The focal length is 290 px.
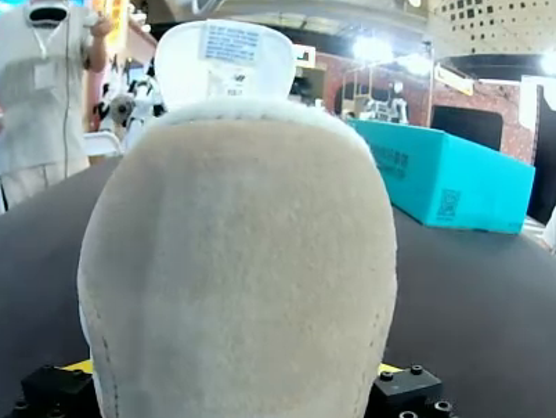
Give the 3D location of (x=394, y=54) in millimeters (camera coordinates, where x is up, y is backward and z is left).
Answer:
(3472, -5492, -2694)

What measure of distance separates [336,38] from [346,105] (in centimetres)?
172.0

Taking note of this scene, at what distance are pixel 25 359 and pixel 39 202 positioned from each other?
0.36 metres

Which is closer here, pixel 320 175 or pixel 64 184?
pixel 320 175

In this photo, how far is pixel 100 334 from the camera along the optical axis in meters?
0.05

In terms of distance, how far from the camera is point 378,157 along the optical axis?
0.55m

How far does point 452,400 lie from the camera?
115 millimetres

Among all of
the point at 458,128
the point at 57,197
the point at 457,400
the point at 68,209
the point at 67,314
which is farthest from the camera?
the point at 458,128

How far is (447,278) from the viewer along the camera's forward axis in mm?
252

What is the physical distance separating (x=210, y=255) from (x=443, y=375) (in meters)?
0.17

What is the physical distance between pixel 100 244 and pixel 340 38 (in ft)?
23.97

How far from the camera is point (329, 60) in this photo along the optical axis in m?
6.16

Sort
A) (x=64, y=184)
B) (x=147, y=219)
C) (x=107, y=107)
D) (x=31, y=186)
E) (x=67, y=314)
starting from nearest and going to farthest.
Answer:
(x=147, y=219)
(x=67, y=314)
(x=64, y=184)
(x=31, y=186)
(x=107, y=107)

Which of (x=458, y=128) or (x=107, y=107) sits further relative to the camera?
(x=458, y=128)

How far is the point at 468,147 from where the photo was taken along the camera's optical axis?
1.204 feet

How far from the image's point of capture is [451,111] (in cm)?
507.7

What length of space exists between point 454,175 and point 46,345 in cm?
49.6

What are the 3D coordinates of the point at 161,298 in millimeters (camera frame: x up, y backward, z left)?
(-16, -49, 21)

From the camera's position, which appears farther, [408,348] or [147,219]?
[408,348]

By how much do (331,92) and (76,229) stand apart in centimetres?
680.3

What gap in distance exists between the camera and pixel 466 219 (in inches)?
16.10

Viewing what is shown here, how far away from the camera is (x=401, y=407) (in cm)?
6.2

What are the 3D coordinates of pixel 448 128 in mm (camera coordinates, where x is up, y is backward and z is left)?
(1755, -5137, -3563)
